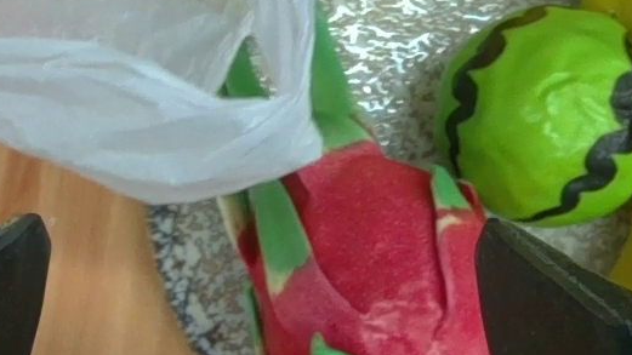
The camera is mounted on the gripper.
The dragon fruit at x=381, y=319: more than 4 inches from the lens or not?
yes
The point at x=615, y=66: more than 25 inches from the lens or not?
no
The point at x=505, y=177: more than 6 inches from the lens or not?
yes
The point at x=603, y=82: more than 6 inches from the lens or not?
yes
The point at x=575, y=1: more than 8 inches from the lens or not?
yes
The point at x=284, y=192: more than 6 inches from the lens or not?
yes
